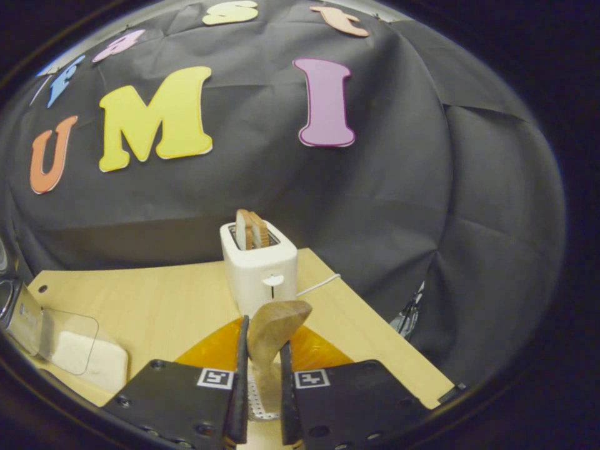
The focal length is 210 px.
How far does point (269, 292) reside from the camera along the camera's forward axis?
1.084 ft

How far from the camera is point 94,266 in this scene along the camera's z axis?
423mm

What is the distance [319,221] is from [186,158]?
42.2cm

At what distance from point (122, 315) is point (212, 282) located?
265 millimetres

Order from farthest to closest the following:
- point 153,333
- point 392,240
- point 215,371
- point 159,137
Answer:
point 392,240, point 159,137, point 153,333, point 215,371

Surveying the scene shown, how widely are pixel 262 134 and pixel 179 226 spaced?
1.130 feet

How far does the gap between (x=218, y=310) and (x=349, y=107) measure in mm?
651

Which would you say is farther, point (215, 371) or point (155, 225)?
point (155, 225)

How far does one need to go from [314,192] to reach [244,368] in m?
0.530

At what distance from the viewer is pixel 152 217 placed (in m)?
0.440

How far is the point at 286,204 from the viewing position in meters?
0.554

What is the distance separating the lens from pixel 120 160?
0.360 m

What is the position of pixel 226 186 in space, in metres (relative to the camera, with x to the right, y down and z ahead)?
(-0.175, -0.110, 0.472)

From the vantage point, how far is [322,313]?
1.319 ft

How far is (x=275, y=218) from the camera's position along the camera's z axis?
567 mm

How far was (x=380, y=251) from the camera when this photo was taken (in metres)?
0.638

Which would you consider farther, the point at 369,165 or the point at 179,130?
the point at 369,165

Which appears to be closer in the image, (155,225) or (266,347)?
(266,347)

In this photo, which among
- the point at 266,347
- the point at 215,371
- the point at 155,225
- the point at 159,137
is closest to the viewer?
the point at 215,371

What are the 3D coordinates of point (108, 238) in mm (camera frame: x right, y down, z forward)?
(-563, 29, 411)

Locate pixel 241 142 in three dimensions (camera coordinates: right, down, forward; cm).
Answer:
(-12.6, -22.3, 43.5)

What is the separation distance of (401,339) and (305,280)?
300mm

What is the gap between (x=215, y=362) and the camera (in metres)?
0.069
